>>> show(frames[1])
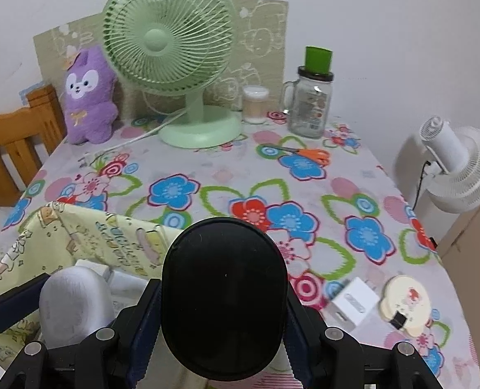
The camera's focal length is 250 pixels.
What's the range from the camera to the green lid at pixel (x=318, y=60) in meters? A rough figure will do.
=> 0.41 m
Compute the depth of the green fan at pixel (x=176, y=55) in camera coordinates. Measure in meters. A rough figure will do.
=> 0.31 m
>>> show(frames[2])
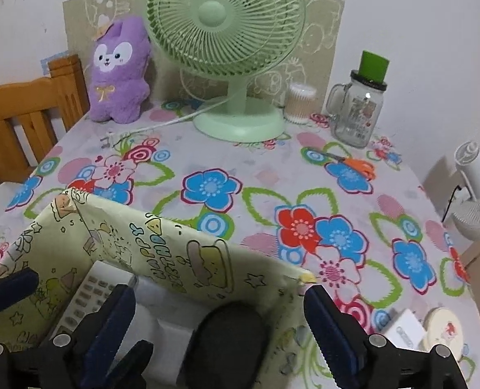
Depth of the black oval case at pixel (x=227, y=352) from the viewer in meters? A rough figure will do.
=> 0.13 m
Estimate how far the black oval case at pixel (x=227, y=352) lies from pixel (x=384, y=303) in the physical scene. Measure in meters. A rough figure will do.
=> 0.19 m
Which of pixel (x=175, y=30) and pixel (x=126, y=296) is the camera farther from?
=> pixel (x=175, y=30)
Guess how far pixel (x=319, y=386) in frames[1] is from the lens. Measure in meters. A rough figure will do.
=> 0.06 m
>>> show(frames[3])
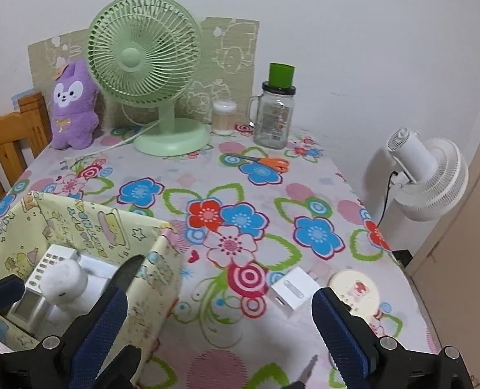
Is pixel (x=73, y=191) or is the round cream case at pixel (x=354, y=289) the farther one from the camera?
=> pixel (x=73, y=191)
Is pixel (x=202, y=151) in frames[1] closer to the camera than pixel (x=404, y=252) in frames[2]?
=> nope
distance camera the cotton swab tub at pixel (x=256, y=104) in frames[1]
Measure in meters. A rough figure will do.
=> 0.52 m
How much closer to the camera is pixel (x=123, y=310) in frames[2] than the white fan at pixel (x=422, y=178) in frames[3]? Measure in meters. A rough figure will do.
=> 0.51 m
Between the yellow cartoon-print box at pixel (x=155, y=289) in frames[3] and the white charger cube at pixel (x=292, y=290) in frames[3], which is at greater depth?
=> the white charger cube
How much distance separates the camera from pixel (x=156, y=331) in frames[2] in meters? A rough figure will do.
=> 0.15 m
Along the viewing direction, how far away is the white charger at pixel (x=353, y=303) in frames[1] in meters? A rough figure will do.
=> 0.22 m
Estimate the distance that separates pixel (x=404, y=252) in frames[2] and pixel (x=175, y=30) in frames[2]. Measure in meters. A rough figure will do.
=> 0.41 m
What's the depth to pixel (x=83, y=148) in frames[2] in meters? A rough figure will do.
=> 0.38 m
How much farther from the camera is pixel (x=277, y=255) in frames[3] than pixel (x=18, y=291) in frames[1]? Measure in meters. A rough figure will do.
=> 0.23 m
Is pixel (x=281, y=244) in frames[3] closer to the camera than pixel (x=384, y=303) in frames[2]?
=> nope
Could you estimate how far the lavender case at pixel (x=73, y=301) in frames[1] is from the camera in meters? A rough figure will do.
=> 0.10 m
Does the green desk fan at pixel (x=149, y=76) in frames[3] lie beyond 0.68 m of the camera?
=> nope
